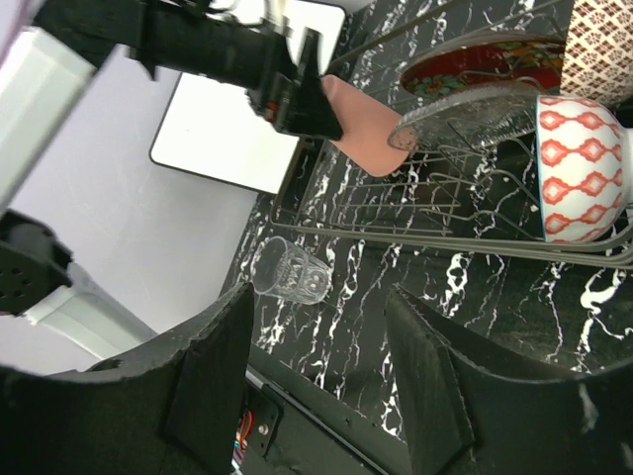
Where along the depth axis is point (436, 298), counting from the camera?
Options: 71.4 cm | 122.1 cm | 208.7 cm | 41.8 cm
41.8 cm
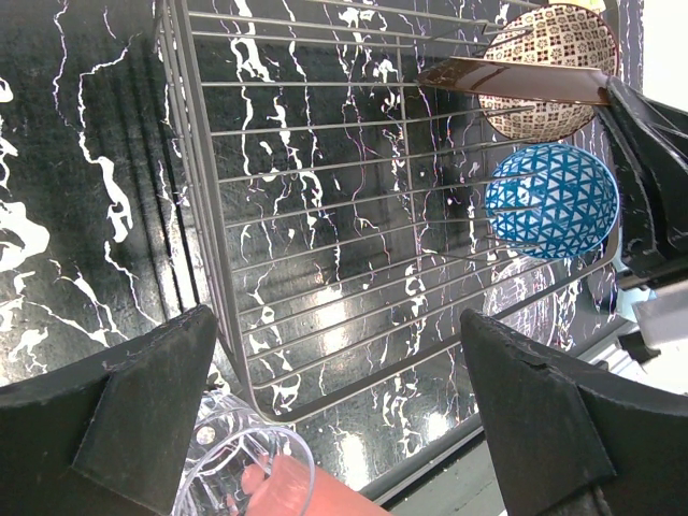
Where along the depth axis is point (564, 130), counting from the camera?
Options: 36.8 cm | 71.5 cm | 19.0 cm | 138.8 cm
36.8 cm
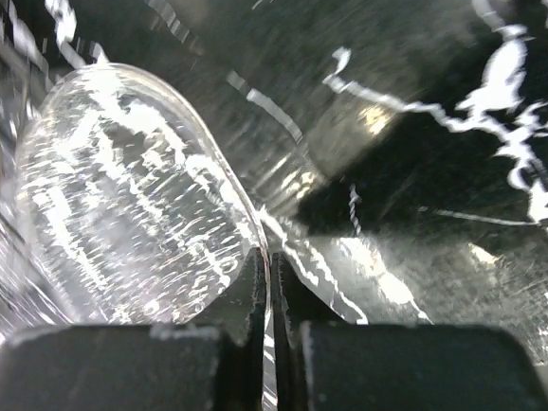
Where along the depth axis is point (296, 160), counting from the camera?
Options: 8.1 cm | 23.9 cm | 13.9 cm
13.9 cm
